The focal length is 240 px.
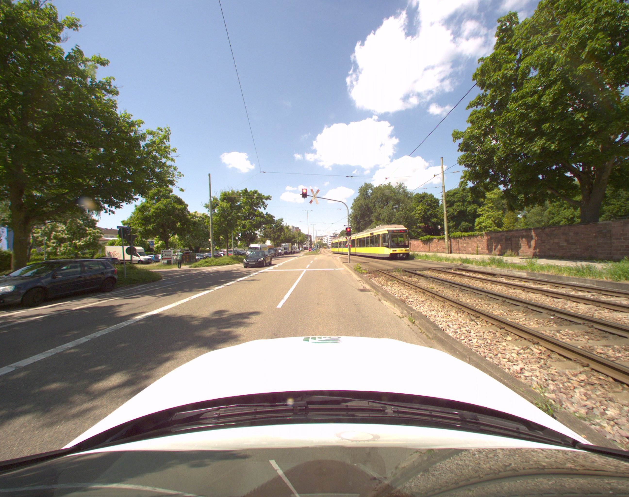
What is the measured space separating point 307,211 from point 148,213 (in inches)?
1249

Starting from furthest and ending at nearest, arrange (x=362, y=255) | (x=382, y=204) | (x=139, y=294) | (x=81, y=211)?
(x=382, y=204) > (x=362, y=255) > (x=81, y=211) > (x=139, y=294)

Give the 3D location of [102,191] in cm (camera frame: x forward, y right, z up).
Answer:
(1156, -1066, 271)

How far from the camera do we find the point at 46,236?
15935mm

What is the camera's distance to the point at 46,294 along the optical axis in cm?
830

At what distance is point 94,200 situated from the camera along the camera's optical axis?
11.6 metres

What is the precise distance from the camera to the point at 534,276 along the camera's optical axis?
951 cm

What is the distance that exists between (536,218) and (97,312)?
90.2 meters

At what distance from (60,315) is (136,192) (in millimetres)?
7196

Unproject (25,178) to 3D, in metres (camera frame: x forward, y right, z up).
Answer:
(9.38, -11.68, 2.72)

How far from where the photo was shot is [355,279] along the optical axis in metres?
11.0

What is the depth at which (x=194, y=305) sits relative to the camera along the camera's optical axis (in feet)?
21.0

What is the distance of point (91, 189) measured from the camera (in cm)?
1133

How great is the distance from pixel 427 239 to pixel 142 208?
35.4 m

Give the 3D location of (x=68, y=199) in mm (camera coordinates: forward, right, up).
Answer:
(12514, -13320, 2523)

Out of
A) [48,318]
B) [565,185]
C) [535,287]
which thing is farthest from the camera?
[565,185]

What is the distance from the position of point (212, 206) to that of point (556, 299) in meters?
31.6

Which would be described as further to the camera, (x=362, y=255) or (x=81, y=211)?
(x=362, y=255)

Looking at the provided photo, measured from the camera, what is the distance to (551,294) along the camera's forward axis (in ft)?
21.3

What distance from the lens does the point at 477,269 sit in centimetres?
1274

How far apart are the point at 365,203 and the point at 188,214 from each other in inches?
1755

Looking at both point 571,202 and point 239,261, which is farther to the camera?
point 239,261

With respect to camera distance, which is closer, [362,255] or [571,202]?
[571,202]
